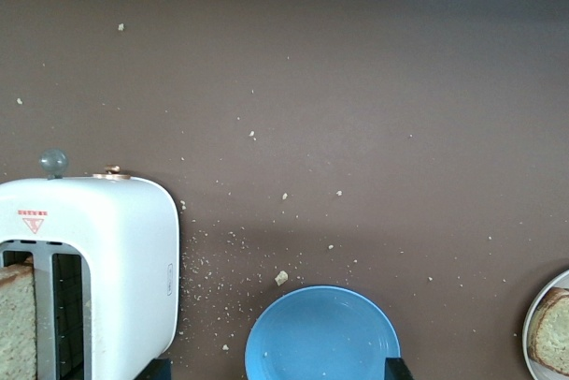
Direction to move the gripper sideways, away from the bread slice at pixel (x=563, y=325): left.
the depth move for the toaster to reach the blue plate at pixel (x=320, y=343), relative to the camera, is farther
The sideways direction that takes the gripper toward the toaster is left.
